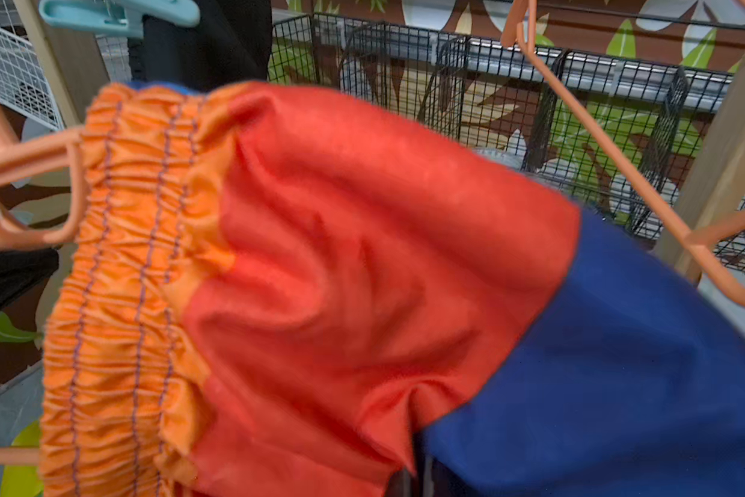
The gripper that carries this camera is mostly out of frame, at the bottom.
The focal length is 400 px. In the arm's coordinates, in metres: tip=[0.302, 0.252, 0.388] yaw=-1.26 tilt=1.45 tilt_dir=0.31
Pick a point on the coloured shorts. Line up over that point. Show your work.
Coloured shorts: at (364, 278)
Going straight down, the gripper lands at: (428, 496)
Offset right in the image ≈ -0.015 m
Offset up in the image ≈ 0.014 m
Image right, in the arm's axes = (cos(yaw), sin(yaw)) = (cos(-1.26), sin(-1.26)) = (0.306, -0.952)
Image up, in the arm's axes = (-sin(yaw), cos(yaw)) = (0.952, 0.306)
Move = offset right * image right + offset up * image up = -0.015 * (0.306, -0.952) + 0.014 * (0.952, 0.306) = (0.009, 0.019) m
Goal = tip + move = (0.302, 0.252) + (0.009, 0.019) = (0.311, 0.271) m
Distance to move = sqrt(0.009^2 + 0.019^2) = 0.021 m
Lined up before moving (within 0.02 m)? 0.021 >= 0.02, so no
